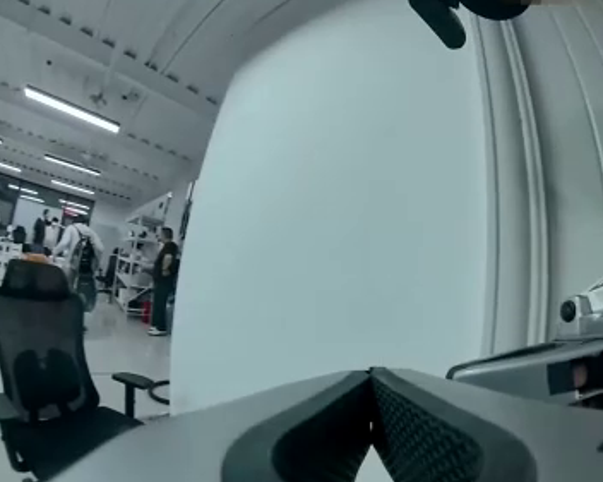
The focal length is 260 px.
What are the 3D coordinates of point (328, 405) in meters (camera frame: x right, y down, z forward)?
(0.007, 0.054, 0.076)

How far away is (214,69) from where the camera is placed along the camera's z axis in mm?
2277

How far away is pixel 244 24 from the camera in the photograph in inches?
67.01

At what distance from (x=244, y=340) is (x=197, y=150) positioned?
3.907 m

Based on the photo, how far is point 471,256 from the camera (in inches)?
15.83

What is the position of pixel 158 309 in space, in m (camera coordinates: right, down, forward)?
(-1.960, 0.901, 3.400)

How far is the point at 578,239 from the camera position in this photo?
29.8 centimetres

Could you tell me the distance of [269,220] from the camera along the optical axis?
0.877 meters

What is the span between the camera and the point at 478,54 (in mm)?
448

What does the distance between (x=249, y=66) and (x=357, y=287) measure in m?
1.514

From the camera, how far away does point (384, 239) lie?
550mm

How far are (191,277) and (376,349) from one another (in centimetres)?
103.8

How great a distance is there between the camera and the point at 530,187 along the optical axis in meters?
0.355

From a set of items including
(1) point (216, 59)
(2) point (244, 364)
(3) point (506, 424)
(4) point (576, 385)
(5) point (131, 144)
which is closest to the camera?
(3) point (506, 424)

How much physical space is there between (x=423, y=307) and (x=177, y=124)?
3.799 metres

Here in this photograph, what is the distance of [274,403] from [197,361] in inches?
48.04

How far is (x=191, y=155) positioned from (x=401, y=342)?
4525 millimetres

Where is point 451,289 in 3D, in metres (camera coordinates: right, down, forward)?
(0.274, 0.091, 0.421)

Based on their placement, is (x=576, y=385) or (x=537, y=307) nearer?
(x=576, y=385)

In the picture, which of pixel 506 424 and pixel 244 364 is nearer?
pixel 506 424

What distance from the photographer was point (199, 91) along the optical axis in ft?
8.701

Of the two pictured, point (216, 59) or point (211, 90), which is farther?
point (211, 90)

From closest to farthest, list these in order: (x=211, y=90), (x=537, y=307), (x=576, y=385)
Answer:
1. (x=576, y=385)
2. (x=537, y=307)
3. (x=211, y=90)
